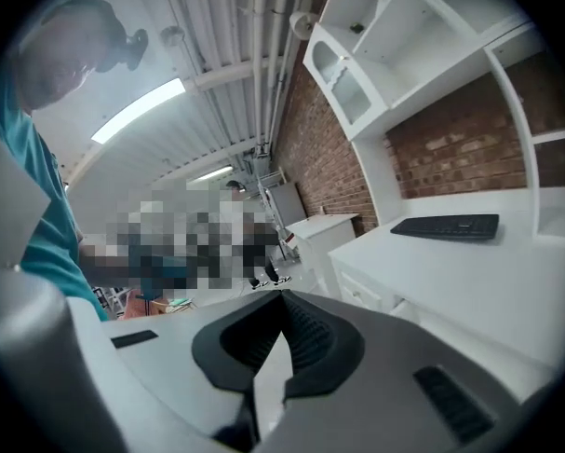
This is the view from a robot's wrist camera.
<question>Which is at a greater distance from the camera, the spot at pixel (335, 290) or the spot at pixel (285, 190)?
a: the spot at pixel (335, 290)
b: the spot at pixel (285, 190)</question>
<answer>b</answer>
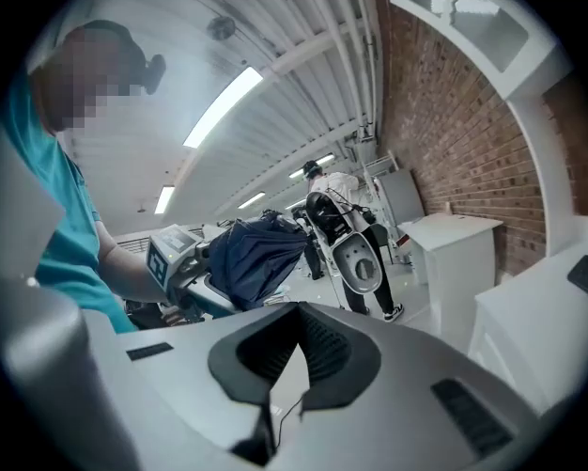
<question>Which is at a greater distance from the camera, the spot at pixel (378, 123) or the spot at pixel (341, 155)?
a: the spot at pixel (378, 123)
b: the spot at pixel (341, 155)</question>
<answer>b</answer>
